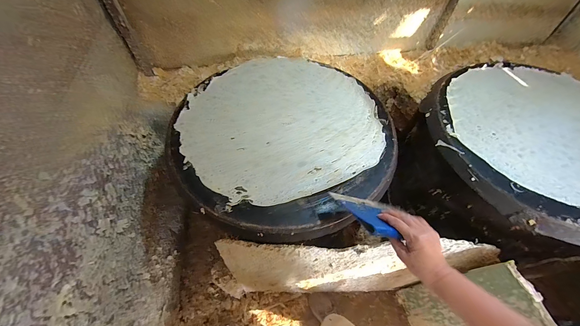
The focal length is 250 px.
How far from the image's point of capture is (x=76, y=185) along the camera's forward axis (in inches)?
22.30

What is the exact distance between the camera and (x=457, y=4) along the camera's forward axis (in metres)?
0.890

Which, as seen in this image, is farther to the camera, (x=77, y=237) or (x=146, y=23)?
(x=146, y=23)

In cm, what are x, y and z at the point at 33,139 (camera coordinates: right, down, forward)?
(-50.0, -4.5, 47.8)

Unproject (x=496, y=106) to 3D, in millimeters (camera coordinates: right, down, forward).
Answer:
(614, -167, 729)

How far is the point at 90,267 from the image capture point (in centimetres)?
57.9

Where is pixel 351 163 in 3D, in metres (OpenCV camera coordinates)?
(0.155, 0.000, 0.617)

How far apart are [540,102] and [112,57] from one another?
130.0 centimetres

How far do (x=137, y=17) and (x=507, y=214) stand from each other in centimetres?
122.9

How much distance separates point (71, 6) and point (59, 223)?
21.09 inches

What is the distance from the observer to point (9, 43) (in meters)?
0.453

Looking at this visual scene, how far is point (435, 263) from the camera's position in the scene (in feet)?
1.278

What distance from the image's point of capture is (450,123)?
0.693 metres

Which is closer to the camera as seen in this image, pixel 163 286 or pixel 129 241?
pixel 129 241

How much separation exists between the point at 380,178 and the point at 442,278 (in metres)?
0.266

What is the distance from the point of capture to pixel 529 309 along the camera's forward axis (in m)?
0.550

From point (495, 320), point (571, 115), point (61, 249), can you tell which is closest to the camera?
point (495, 320)

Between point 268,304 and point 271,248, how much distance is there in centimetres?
57.4

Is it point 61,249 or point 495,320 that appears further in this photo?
point 61,249

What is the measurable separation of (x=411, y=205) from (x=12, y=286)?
42.66 inches

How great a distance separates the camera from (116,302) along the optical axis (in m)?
0.648

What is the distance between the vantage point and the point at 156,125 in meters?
0.981

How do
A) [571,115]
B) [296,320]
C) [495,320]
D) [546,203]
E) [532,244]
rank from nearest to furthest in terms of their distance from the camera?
[495,320], [546,203], [571,115], [532,244], [296,320]
